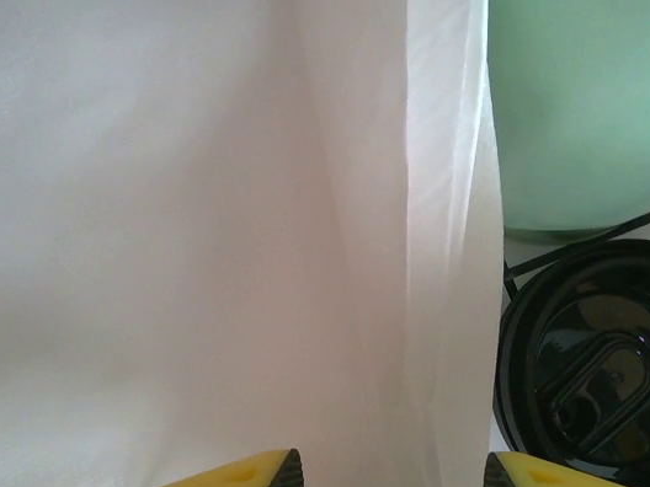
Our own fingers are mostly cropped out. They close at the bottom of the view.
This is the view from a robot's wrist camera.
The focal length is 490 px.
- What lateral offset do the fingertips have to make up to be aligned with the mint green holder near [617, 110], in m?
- Roughly 0.038 m right.
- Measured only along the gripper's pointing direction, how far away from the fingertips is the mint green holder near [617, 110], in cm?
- Around 2.1 cm to go.
